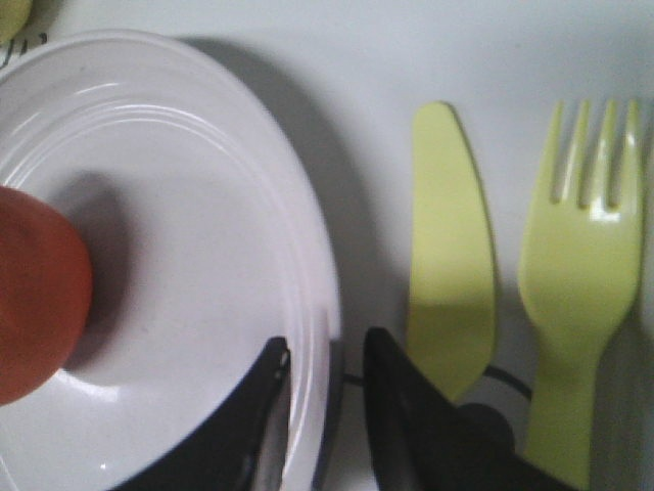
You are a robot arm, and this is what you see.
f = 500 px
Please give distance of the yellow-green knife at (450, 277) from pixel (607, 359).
3.9 cm
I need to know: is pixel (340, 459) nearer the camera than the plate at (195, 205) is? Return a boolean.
True
